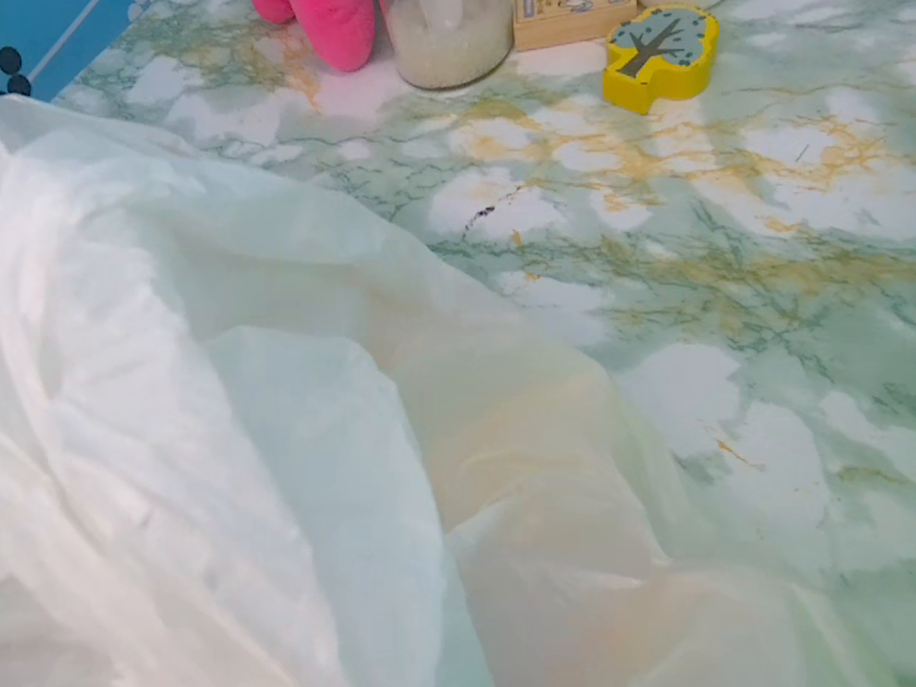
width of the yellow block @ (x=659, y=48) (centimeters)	4.6
